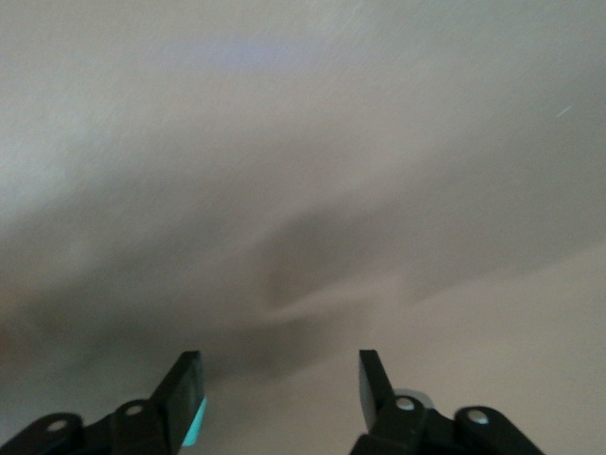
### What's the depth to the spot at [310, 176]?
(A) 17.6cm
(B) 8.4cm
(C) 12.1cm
A

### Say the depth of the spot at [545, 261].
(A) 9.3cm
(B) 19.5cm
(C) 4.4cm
B

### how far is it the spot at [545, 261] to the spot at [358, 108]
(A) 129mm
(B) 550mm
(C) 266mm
A

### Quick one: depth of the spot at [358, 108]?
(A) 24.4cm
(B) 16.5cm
B

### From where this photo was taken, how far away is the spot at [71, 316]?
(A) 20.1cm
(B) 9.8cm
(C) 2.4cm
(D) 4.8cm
A

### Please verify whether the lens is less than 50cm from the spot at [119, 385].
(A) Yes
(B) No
A

